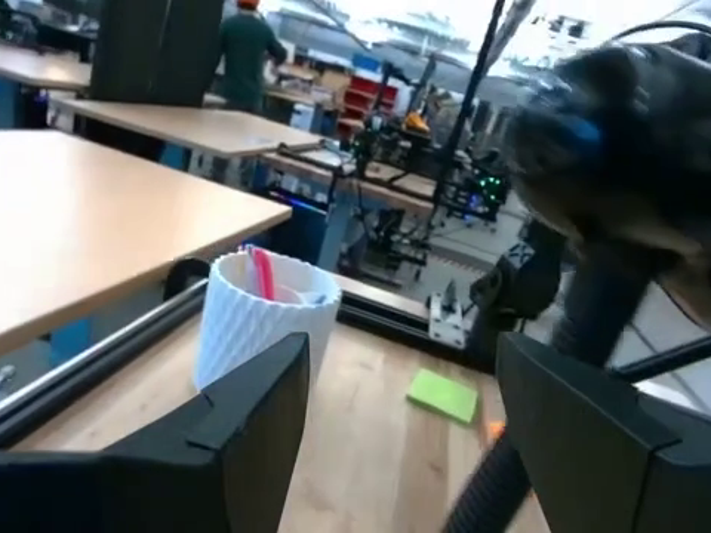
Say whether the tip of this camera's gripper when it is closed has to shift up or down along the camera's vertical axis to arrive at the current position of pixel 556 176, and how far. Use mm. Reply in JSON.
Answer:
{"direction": "up", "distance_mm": 41}

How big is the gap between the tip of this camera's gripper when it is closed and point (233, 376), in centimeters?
4.3

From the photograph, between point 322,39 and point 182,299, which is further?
point 322,39

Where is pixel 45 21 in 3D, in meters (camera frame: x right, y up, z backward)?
(-2.116, 1.672, -3.295)

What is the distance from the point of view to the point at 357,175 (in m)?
2.10

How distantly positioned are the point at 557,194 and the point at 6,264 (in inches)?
26.78

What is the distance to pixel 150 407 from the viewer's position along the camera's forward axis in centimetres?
40.7

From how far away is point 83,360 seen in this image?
414 mm

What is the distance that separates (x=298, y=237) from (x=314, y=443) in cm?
194.2

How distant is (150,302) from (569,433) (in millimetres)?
703

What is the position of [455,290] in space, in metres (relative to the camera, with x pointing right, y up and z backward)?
(0.170, -0.042, -0.814)

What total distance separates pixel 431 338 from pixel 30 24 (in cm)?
382.2

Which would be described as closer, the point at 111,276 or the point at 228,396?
the point at 228,396

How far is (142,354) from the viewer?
47.2 centimetres

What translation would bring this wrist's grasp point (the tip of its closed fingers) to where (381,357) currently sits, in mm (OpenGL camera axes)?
(20, -95, -493)

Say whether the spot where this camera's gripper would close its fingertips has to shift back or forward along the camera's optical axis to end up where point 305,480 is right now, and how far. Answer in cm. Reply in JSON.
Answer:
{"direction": "forward", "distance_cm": 27.1}

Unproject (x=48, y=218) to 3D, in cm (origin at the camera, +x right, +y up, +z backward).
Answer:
(-48.5, 7.6, -76.2)

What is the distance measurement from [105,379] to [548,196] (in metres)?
0.42

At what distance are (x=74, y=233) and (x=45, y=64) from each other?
2.32m

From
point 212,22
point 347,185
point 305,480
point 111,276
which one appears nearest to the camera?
point 305,480

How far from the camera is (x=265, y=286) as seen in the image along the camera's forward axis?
1.467 feet

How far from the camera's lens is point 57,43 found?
3.29m

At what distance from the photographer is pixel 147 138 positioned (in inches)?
81.14

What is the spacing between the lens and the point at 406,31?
14.246 ft

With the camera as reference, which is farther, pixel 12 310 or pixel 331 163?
pixel 331 163

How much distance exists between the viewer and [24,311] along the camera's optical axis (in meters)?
0.51

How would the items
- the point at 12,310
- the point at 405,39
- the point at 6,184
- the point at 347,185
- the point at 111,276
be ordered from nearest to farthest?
the point at 12,310 → the point at 111,276 → the point at 6,184 → the point at 347,185 → the point at 405,39
